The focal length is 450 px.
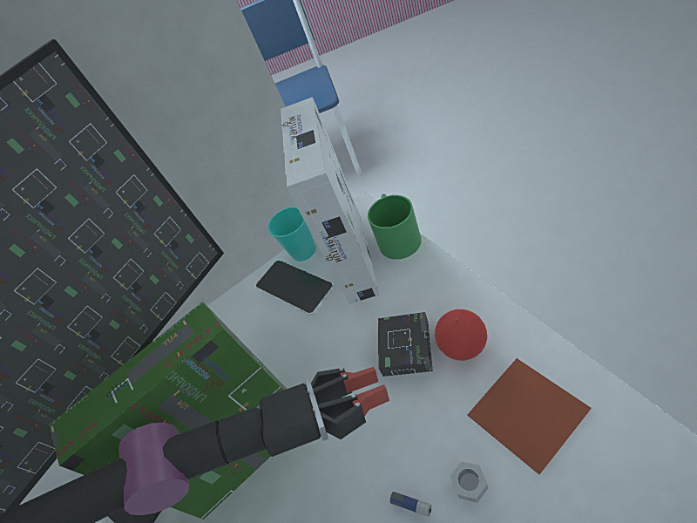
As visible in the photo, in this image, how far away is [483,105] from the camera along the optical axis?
2.511 m

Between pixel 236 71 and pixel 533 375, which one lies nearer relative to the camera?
pixel 533 375

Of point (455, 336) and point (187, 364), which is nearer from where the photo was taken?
point (187, 364)

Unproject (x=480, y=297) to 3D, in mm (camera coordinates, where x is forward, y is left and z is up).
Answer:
(728, -212, -58)

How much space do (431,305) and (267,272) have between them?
0.338 metres

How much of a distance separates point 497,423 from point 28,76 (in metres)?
0.682

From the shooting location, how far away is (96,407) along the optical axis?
474 mm

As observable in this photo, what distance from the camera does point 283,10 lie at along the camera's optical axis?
2152mm

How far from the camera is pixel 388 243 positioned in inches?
31.44

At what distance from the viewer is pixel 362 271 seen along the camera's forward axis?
738mm

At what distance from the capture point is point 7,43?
75.7cm

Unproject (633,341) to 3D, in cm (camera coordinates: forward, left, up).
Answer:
(149.2, -93.8, -26.2)

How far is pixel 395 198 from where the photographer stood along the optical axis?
0.815 meters

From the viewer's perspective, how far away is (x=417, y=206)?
2.177 metres

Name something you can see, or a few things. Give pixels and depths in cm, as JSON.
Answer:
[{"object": "tile", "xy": [529, 414], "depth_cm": 59.5}, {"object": "phone", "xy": [295, 287], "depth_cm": 85.0}, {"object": "box", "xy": [404, 344], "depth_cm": 68.2}, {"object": "battery", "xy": [410, 504], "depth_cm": 56.0}]

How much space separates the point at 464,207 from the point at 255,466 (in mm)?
1668

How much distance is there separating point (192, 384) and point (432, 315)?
15.32 inches
